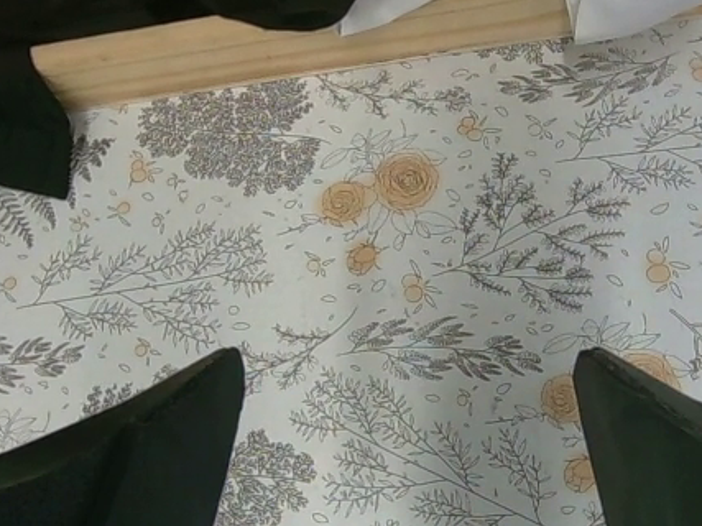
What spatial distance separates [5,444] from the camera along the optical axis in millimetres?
401

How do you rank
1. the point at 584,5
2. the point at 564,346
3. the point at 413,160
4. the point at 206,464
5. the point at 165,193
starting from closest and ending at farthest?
the point at 206,464 < the point at 584,5 < the point at 564,346 < the point at 413,160 < the point at 165,193

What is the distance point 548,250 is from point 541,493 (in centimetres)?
13.4

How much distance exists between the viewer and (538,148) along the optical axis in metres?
0.383

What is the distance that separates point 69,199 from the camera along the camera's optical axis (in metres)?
0.445

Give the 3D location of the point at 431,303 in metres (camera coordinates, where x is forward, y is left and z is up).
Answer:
(0.369, -0.047, -0.023)

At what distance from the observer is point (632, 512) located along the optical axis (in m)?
0.106

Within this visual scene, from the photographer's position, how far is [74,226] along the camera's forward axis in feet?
1.437

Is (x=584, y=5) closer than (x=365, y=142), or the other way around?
(x=584, y=5)

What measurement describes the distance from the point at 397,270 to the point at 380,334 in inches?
1.54

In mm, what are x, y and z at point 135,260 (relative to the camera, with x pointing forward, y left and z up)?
(420, 135, 1)

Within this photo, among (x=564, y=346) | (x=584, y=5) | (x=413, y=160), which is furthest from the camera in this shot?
(x=413, y=160)

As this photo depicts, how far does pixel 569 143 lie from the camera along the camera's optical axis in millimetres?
380

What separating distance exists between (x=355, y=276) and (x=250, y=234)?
7.4cm

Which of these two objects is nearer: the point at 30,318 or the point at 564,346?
the point at 564,346

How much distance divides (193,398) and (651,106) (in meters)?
0.353

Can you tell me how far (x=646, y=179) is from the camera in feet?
1.190

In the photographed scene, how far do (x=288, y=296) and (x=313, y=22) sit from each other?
15.6 centimetres

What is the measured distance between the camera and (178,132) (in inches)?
17.42

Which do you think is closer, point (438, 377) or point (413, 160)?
point (438, 377)

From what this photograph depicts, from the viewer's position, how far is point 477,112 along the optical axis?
15.72 inches

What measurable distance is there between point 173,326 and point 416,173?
0.175m

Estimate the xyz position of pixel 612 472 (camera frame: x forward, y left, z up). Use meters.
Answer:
(0.119, -0.050, -0.040)
